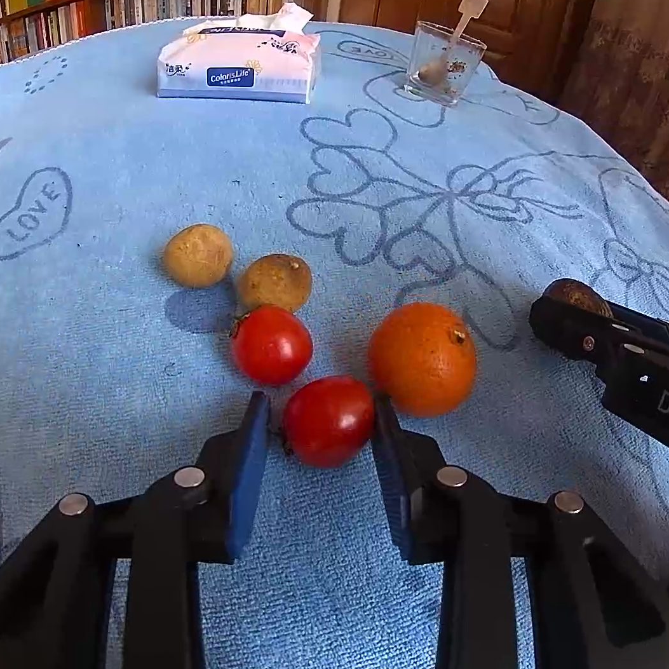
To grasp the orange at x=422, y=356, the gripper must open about 1.4 inches.
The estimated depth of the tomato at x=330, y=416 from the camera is 4.2 inches.
